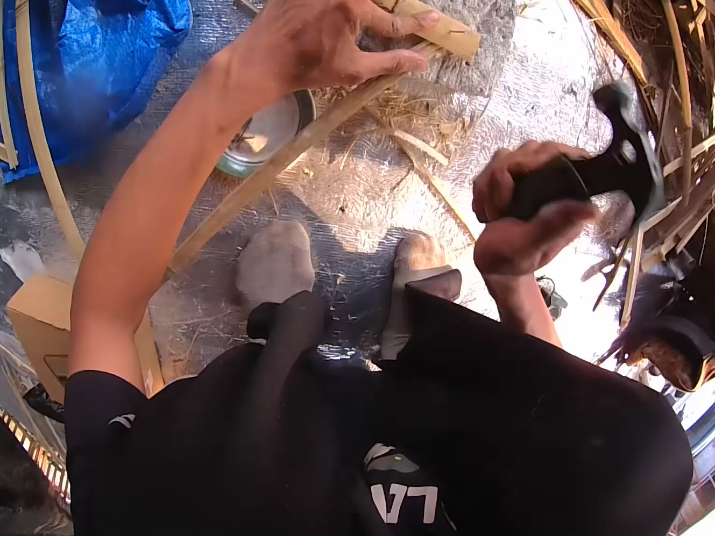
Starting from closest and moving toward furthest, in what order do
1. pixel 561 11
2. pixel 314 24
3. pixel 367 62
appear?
1. pixel 314 24
2. pixel 367 62
3. pixel 561 11

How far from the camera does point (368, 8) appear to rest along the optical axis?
165 mm

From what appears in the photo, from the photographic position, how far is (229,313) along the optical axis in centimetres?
46.8

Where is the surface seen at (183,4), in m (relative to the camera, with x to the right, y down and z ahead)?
(-0.142, -0.210, 0.174)

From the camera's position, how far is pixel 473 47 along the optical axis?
0.225 m

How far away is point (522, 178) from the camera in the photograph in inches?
7.28

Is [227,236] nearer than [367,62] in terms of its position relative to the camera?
No

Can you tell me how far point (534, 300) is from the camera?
0.272m

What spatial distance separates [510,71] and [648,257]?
0.524m

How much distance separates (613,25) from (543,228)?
1.500 ft

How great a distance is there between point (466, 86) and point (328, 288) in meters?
0.303

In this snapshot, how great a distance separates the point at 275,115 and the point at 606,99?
0.478 metres

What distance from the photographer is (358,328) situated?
502 millimetres

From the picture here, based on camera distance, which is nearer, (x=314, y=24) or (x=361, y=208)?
(x=314, y=24)

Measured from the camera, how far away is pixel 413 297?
383 mm

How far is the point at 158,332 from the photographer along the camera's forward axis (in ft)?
1.519

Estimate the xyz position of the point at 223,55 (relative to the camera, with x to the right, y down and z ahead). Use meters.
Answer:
(-0.092, -0.143, 0.177)

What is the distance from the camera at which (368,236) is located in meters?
0.413

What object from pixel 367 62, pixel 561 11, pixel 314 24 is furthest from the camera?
pixel 561 11

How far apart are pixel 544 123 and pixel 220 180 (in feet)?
1.373

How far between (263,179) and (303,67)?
0.109 meters

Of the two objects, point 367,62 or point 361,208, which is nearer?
point 367,62

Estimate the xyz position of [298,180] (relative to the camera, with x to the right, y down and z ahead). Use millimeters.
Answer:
(-68, -100, 365)
